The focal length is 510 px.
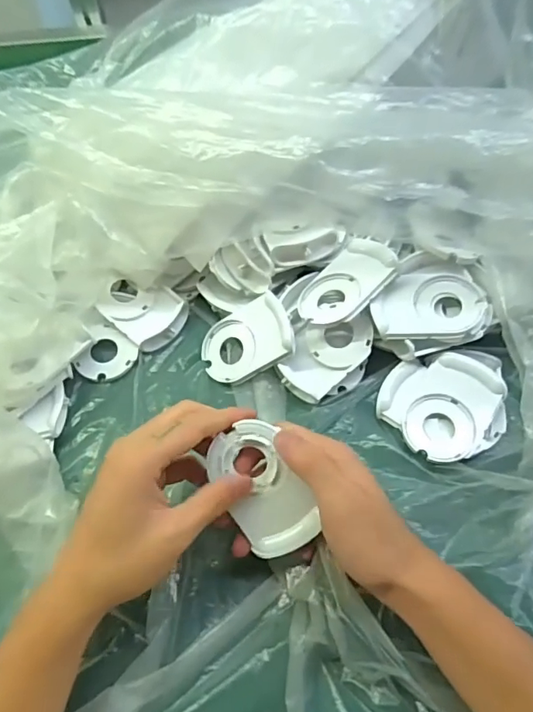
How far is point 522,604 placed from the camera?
1.025 feet

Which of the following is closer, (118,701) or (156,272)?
(118,701)

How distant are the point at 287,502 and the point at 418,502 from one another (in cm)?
9.5

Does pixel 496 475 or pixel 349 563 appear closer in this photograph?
pixel 349 563

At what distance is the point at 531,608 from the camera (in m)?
0.315

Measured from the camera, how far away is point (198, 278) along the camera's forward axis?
0.472m

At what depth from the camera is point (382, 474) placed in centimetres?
36.9

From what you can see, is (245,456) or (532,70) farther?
(532,70)

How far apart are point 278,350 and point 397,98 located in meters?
0.215

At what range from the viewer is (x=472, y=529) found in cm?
34.4

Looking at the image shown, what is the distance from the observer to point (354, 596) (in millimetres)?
296

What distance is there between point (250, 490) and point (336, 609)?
0.082m

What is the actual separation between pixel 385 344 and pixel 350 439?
8.2 cm

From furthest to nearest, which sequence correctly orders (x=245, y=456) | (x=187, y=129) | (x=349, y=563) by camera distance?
(x=187, y=129) → (x=245, y=456) → (x=349, y=563)

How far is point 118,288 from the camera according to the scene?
47.4cm

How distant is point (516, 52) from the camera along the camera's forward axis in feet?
1.338

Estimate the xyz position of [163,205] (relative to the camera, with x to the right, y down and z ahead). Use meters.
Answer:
(-0.081, -0.119, 0.399)

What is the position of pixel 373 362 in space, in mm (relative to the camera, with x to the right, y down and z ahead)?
(87, 5, 410)

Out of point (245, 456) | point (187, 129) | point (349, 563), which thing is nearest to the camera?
point (349, 563)

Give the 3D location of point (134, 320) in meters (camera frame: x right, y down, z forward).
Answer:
(-0.115, -0.031, 0.441)

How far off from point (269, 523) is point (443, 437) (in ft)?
0.480

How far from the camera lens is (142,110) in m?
0.372

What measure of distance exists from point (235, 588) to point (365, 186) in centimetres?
28.3
